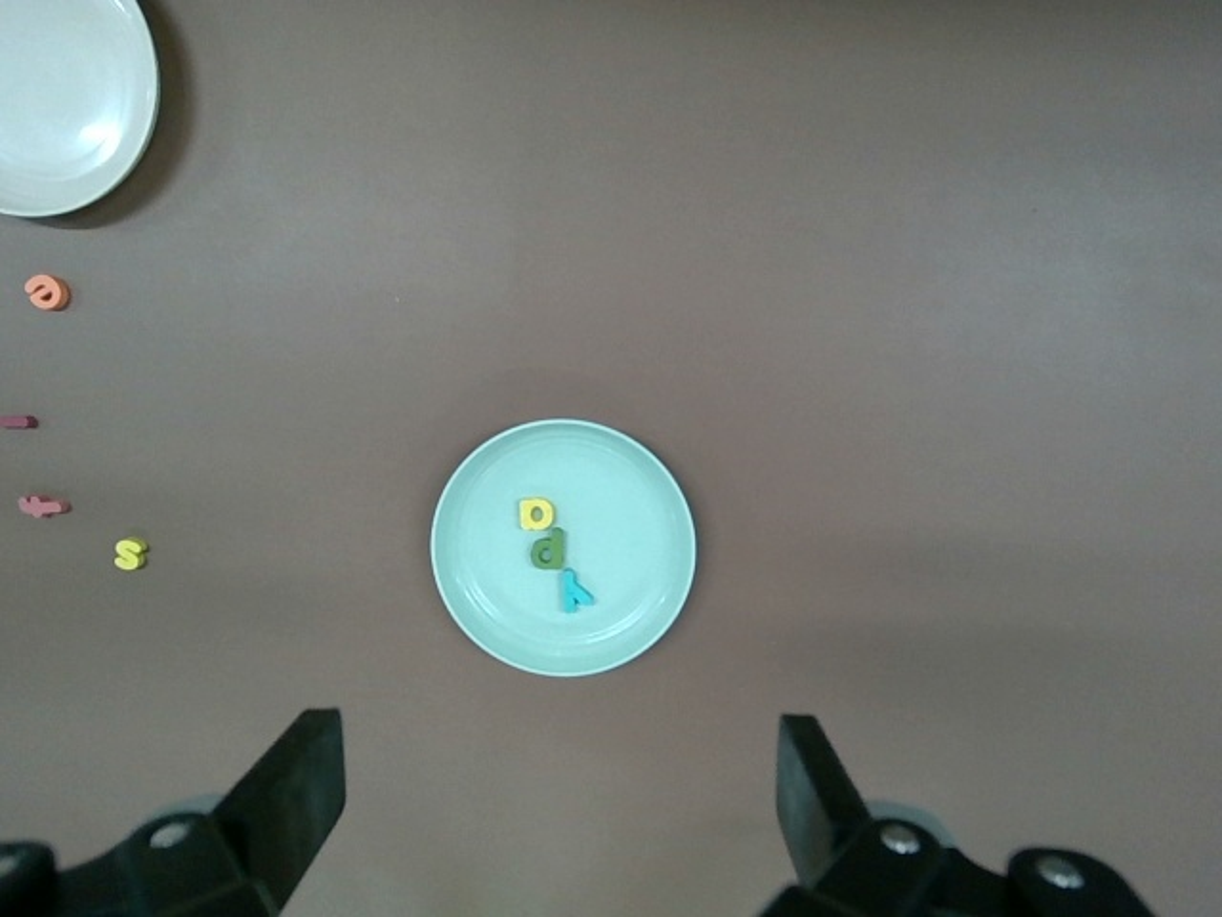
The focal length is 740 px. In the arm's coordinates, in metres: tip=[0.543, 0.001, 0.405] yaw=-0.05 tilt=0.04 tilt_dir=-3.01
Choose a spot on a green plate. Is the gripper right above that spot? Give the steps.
Green plate: pixel (640, 497)
Spot straight below the gripper: (616, 475)
Offset right in the image ≈ 0.018 m
Offset up in the image ≈ -0.017 m
Image right, in the arm's axes = (cos(yaw), sin(yaw)) = (cos(-0.05), sin(-0.05)) = (0.999, -0.050)
Image up, in the arm's axes = (-sin(yaw), cos(yaw)) = (0.050, 0.999)
Move = offset right × image right + offset up × image up = 0.018 × (0.999, -0.050) + (-0.017) × (0.050, 0.999) = (0.017, -0.018) m
Target = tip + move = (0.543, 0.001) + (0.017, -0.018) = (0.560, -0.017) m
Distance to move = √(0.017² + (-0.018)²) = 0.025 m
Lined up (within 0.02 m)? 0.025 ≥ 0.02, so no
